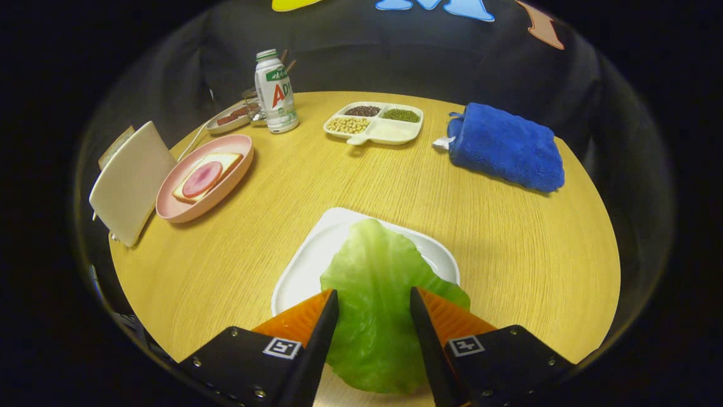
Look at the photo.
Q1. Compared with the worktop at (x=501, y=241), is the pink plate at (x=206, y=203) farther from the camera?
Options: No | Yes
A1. Yes

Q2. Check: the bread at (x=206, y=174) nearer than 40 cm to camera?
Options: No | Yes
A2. Yes

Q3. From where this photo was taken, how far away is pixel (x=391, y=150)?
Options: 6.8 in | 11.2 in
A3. 11.2 in

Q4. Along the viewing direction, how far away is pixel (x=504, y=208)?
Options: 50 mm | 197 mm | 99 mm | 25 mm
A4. 197 mm

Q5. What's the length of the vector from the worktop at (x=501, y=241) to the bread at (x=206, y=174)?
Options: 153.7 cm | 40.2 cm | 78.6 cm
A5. 40.2 cm

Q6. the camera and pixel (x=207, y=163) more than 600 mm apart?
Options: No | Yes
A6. No

